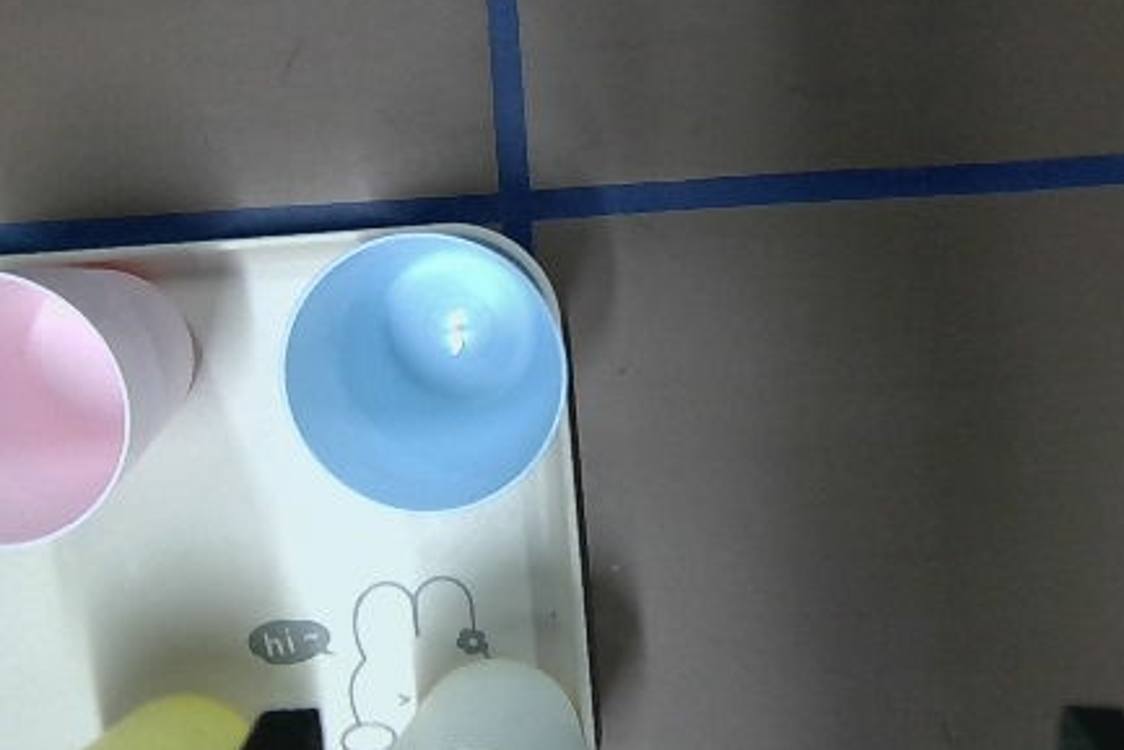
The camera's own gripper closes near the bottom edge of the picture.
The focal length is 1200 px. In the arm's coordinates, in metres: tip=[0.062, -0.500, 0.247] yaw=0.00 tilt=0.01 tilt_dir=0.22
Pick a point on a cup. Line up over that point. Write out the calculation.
Cup: pixel (6, 393)
Where the gripper would land: (641, 390)
Offset right in the picture ≈ -0.200 m
Offset up in the picture ≈ 0.009 m
Picture right, in the arm's axes = (cos(yaw), sin(yaw)) = (cos(0.00), sin(0.00)) = (1.000, 0.000)
Picture up, in the arm's axes = (-sin(yaw), cos(yaw)) = (0.000, 1.000)
Move = offset right × picture right + offset up × picture up = -0.200 × (1.000, 0.000) + 0.009 × (0.000, 1.000) = (-0.200, 0.009) m
New position = tip + move = (0.062, -0.500) + (-0.200, 0.009) = (-0.138, -0.491) m
Distance to move = √((-0.200)² + 0.009²) = 0.200 m
Lined up before moving (within 0.02 m)? 0.200 ≥ 0.02, so no
